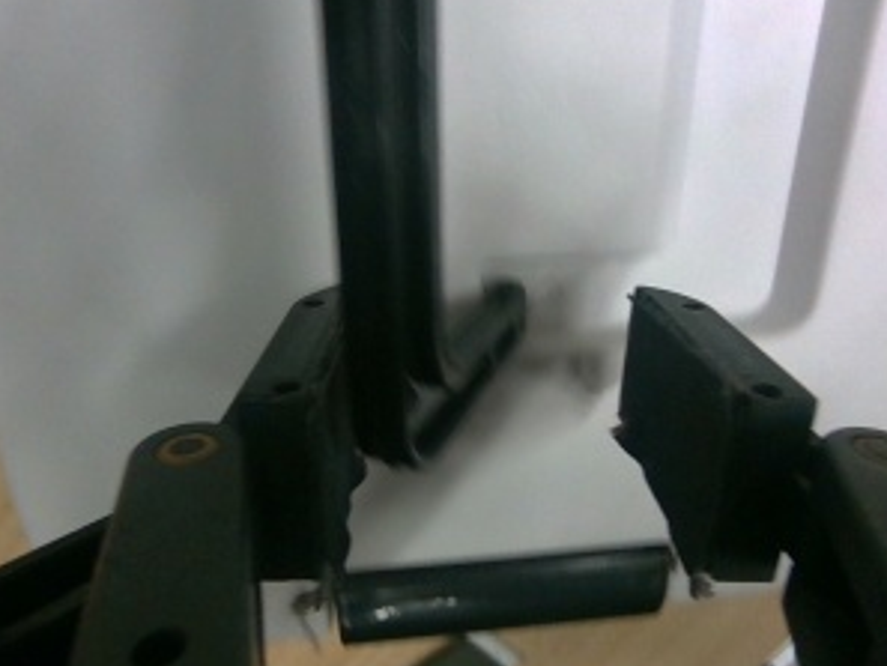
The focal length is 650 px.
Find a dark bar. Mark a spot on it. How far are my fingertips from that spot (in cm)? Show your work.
Where the fingertips would meet: pixel (494, 354), depth ~ 11.2 cm
Dark bar: pixel (601, 583), depth ~ 13.1 cm
Forward = object depth - fingertip depth = 13.1 - 11.2 = 1.9 cm
Right of the fingertips ~ 2.4 cm
Down from the fingertips ~ 4.8 cm
Straight-line distance = sqrt(forward**2 + right**2 + down**2) = sqrt(1.9**2 + 2.4**2 + 4.8**2) = 5.7 cm
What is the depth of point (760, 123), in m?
0.11
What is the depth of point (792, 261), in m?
0.12
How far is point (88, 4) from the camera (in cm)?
9.0
